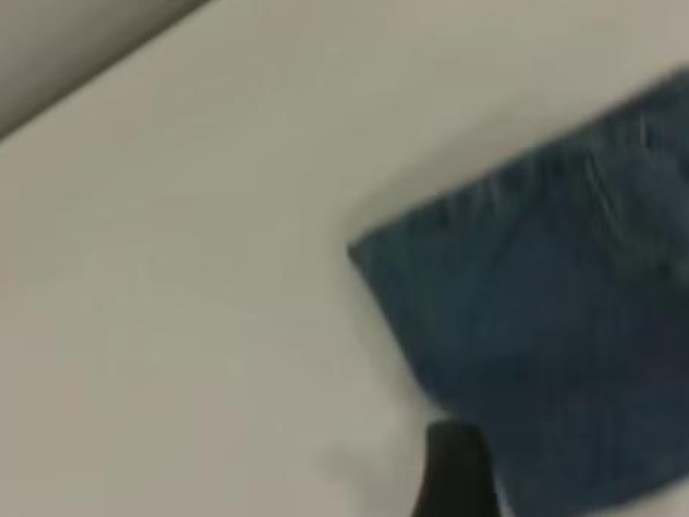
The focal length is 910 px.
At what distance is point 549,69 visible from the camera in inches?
20.26

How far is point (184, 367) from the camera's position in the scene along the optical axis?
510 millimetres

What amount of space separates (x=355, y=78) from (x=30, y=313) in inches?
9.24

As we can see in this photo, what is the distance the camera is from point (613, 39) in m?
0.512

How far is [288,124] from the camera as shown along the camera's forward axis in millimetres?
539

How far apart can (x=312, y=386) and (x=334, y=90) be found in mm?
176

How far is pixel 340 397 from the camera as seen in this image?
48.8 cm

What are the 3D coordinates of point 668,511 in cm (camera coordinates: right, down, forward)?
(15.7, 12.3, 44.1)

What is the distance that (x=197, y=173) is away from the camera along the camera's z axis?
0.542m

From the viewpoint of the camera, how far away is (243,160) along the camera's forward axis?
53.9 cm

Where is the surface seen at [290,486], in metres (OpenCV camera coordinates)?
(-0.029, 0.120, 0.480)

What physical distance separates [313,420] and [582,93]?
9.15 inches

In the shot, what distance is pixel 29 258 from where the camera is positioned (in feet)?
1.795

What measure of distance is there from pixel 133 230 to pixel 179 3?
0.177 m

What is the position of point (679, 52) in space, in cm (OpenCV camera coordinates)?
(18.2, -11.2, 50.2)

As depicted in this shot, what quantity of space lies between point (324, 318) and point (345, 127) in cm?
11.4

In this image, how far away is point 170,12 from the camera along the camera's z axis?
0.625m

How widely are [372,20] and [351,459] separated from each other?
25.8 cm
